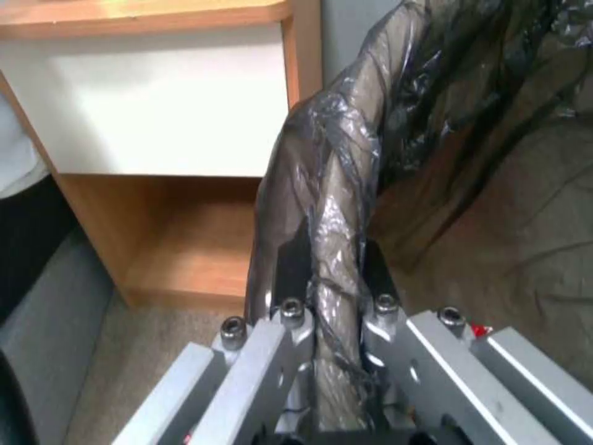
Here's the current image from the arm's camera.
The distance between the lens and the spot at (506,403) is 0.064 metres.
The depth of the spot at (523,70) is 0.190 metres.
Of the spot at (194,150) and the spot at (231,277), the shallower in depth is the spot at (194,150).
As for the spot at (385,287) and the spot at (136,52), the farther away is the spot at (136,52).
distance from the spot at (523,70) to the spot at (136,52) is roughly 0.293 metres
The picture puts the spot at (238,73) at a depth of 0.256 metres.
